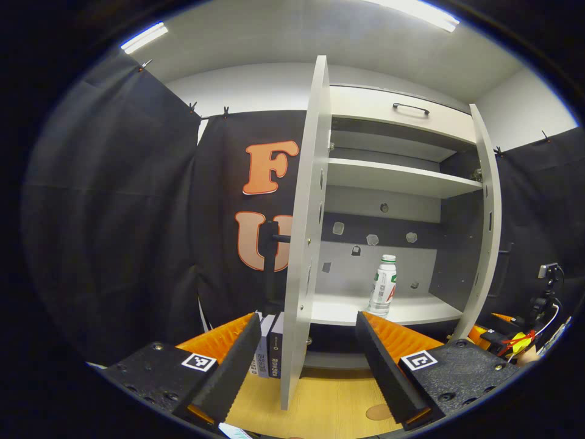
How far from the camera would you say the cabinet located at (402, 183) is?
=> 53.2 centimeters
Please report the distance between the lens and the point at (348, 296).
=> 62.8 centimeters
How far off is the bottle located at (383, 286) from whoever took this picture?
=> 43.0 centimeters
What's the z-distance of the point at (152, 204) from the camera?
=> 64.7 centimeters
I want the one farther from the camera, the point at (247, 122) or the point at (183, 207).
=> the point at (247, 122)
